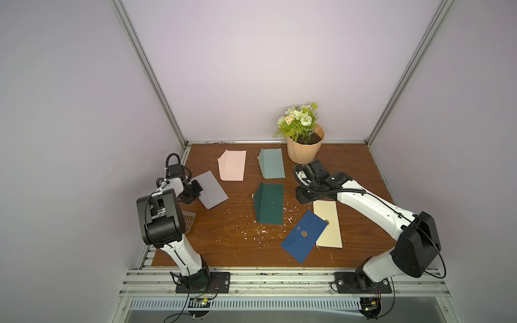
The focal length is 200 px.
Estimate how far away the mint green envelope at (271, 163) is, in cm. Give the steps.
Endpoints: (259, 163), (283, 163)
Actual span ≈ 13.8 cm
Apparent span = 283 - 259 = 24 px
Depth = focal length · actual span / apparent span = 200 · 13.8 / 24 = 115.0 cm
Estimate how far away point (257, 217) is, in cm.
91.7
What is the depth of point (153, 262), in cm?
80.7
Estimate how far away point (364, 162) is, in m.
1.14
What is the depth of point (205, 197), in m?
0.99
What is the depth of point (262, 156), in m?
1.16
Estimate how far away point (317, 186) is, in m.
0.62
